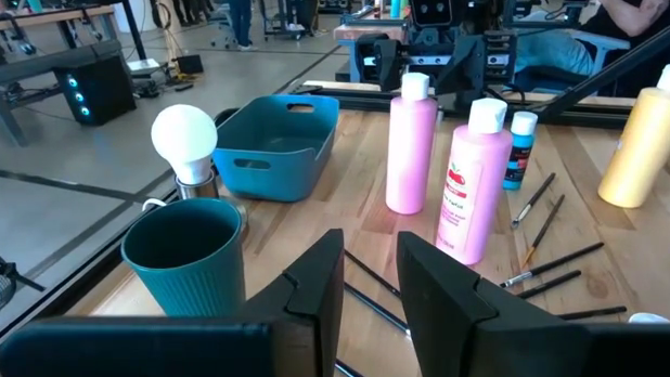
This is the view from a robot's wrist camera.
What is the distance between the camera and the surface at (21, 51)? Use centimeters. 321.3 cm from the camera.
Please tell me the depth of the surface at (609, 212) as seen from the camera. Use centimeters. About 41.4 cm from the camera.
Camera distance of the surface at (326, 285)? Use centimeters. The surface at (326, 285) sits about 7.0 cm away.
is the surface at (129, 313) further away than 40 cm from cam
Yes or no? No
